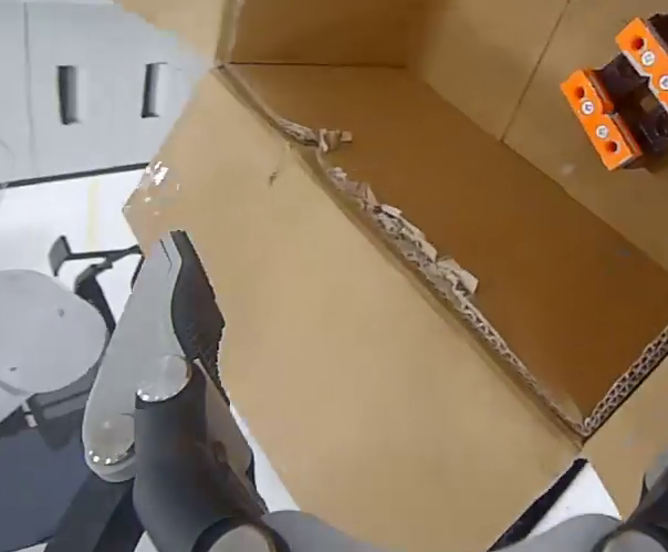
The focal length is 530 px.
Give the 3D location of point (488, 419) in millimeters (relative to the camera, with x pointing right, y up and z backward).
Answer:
(60, -59, -216)

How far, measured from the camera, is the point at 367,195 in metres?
0.269

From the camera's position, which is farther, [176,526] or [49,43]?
[49,43]

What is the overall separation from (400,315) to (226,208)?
0.440ft

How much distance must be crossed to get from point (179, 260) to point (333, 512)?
0.629ft

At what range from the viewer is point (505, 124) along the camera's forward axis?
363 mm

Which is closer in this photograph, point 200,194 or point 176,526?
point 176,526

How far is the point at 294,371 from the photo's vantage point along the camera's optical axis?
28.6 cm

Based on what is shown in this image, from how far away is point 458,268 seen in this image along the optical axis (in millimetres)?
239

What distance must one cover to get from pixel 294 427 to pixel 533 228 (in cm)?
15.7

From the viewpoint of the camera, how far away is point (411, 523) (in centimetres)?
23.8

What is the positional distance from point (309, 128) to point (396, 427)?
0.523 feet

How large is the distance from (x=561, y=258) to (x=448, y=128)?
13.5 cm

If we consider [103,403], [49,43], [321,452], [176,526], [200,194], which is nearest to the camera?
[176,526]

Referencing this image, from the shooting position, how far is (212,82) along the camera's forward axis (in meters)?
0.340

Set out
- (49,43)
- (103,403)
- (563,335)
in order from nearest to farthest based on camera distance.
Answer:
(103,403) < (563,335) < (49,43)

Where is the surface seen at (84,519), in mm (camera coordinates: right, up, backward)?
(-34, -34, -91)

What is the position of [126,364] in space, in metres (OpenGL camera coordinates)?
(-0.033, -0.015, -0.101)

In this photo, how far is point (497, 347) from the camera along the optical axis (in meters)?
0.220

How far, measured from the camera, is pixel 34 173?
3.131 ft

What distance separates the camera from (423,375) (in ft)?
0.773

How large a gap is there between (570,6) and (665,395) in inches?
9.87

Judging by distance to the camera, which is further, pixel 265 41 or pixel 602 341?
pixel 265 41
